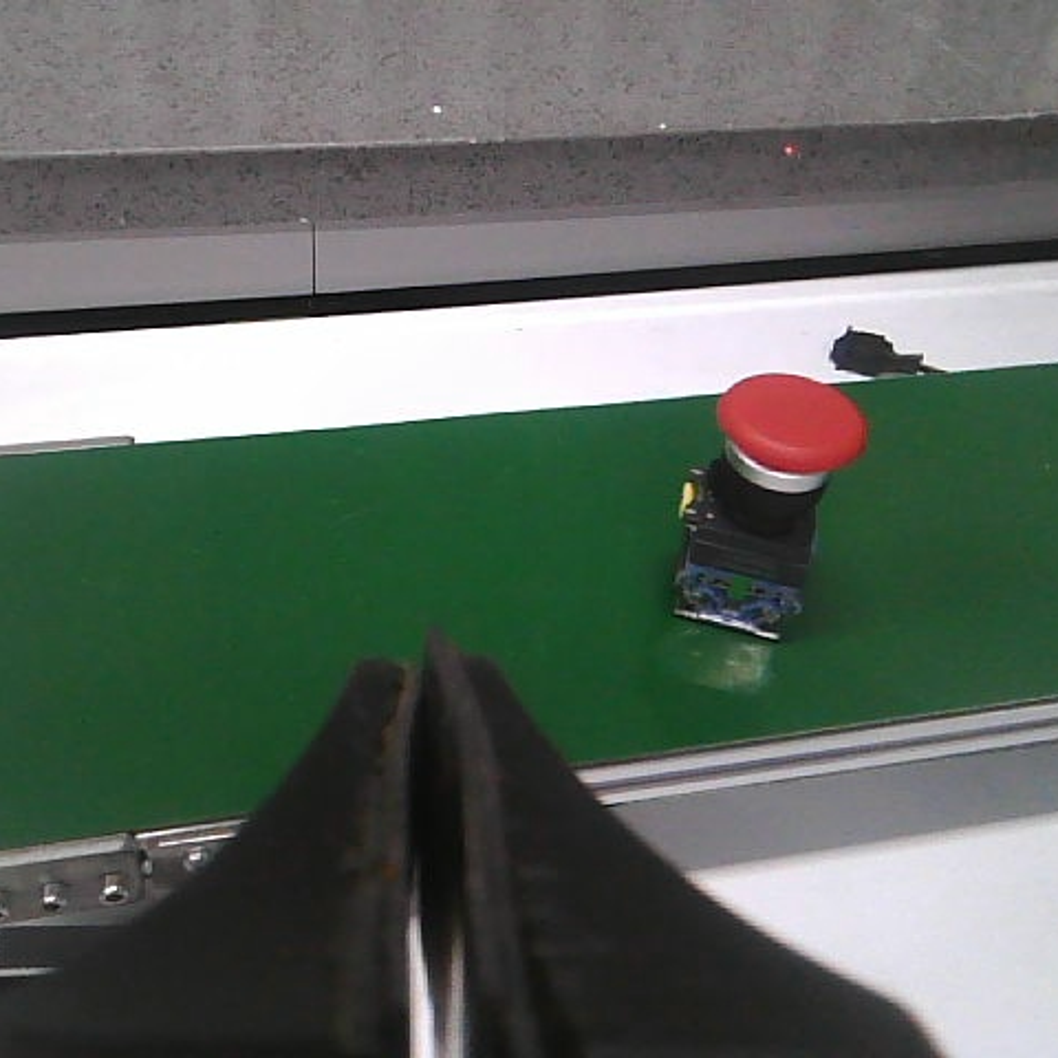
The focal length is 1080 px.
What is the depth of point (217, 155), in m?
0.488
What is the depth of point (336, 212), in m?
0.520
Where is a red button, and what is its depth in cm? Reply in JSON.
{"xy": [785, 419], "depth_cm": 30.0}
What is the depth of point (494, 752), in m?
0.095
